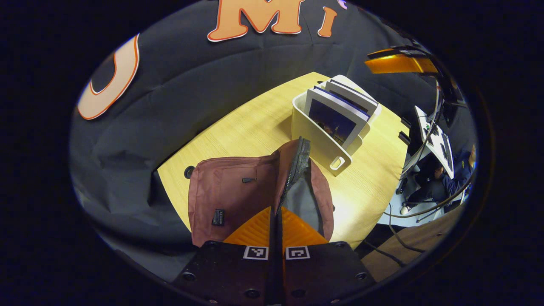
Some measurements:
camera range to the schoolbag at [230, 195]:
32.9 cm.
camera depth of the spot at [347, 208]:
37.0 cm.
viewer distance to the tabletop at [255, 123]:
55.4 cm.
